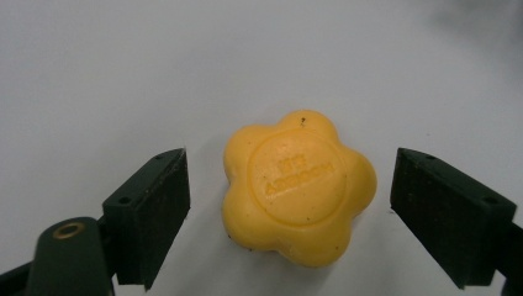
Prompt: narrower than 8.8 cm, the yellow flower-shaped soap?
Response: yes

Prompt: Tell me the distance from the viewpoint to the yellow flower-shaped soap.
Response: around 10.1 cm

